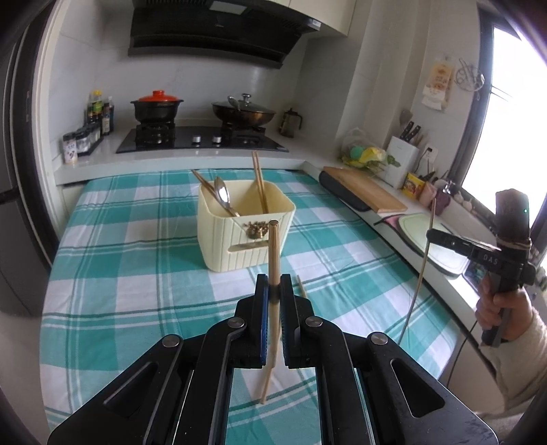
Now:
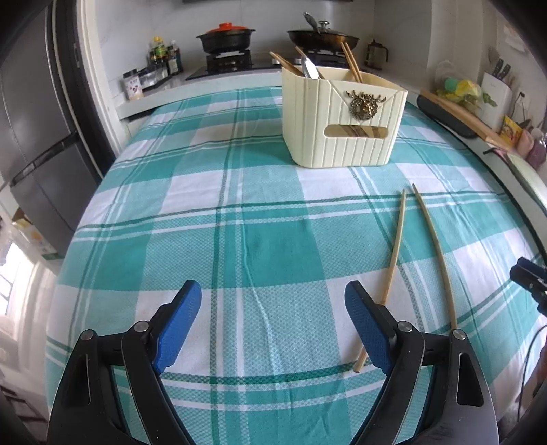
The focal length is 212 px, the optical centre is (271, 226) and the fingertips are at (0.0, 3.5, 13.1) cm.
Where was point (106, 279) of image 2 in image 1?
[89, 362]
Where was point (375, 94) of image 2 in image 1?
[267, 220]
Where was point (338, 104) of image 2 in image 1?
[238, 232]
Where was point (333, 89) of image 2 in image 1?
[234, 223]
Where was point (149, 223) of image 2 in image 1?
[110, 319]
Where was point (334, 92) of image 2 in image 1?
[235, 225]
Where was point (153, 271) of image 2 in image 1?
[124, 356]
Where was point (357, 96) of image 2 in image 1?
[252, 225]
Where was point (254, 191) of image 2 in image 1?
[180, 295]
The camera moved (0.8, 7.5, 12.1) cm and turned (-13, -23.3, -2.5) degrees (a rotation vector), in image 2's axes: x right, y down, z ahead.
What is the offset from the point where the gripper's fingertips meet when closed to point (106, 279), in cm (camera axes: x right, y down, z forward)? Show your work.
In image 1: (89, 362)
Lens distortion: too large to triangulate
Depth ≈ 17.7 cm
Right of the camera ≈ -18.4 cm
Down from the camera ≈ 5.9 cm
From the fingertips = (right, down, depth) - fingertips = (-18.4, 5.9, 17.7) - (0.0, 3.5, 13.1) = (-18.4, 2.4, 4.6) cm
Would the fingertips close on that exact spot? no
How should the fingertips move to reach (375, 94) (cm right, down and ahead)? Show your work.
In image 1: (267, 220)
Lens distortion: too large to triangulate
Depth ≈ 19.6 cm
Right of the camera ≈ 12.5 cm
Down from the camera ≈ -15.9 cm
From the fingertips = (right, down, depth) - fingertips = (12.5, -15.9, 19.6) - (0.0, 3.5, 13.1) = (12.5, -19.4, 6.5) cm
Would the fingertips close on that exact spot? no
